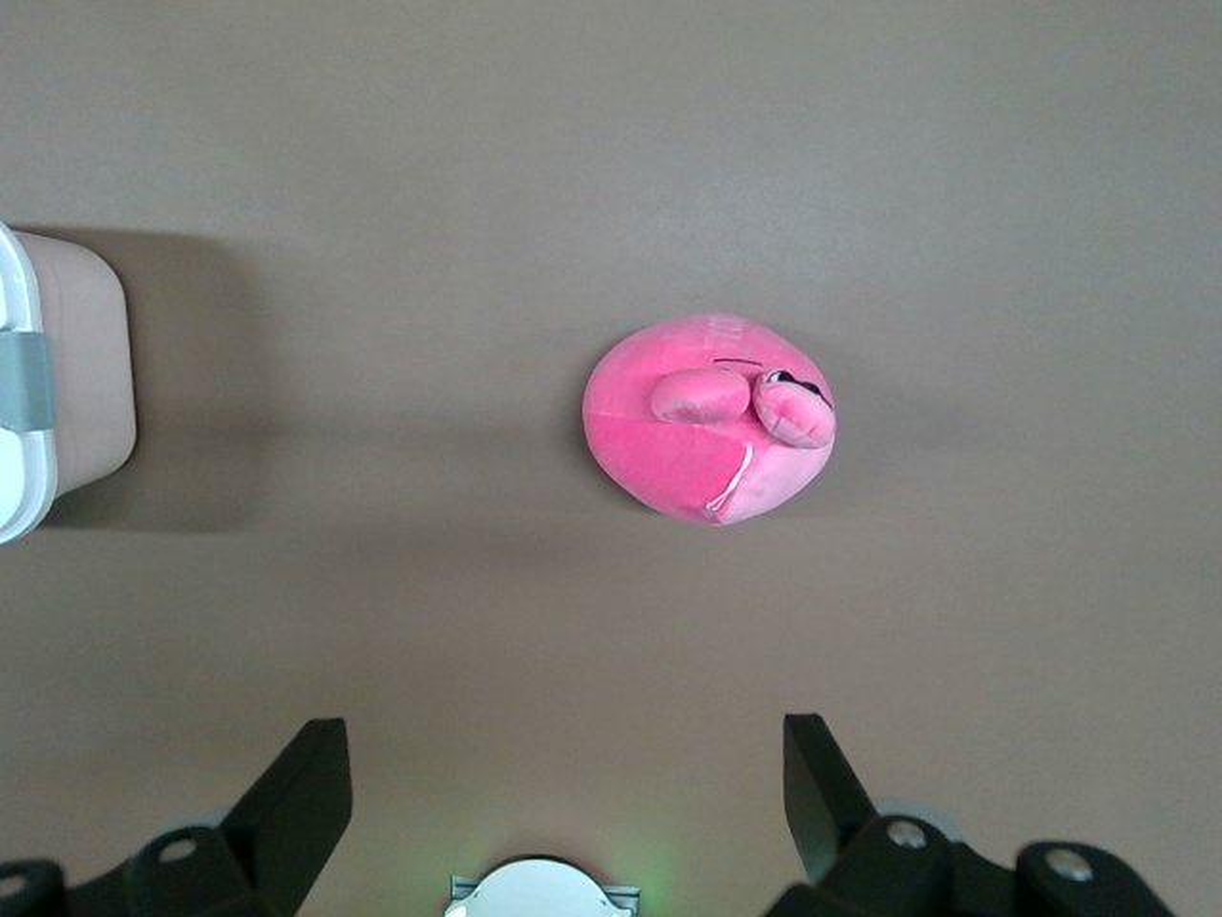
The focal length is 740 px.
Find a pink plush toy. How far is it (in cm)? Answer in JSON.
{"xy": [711, 415], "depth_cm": 45.0}
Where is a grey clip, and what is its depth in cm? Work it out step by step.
Position in the image: (27, 371)
Endpoints: (28, 333), (28, 430)
Size in the image = 430 − 333 = 97 px
Real size ≈ 6.3 cm
Distance from the camera = focal length × real size / size in the image = 740 × 6.3 / 97 = 48.1 cm
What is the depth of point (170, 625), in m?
0.672
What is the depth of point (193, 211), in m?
0.598
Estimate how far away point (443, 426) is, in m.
0.630
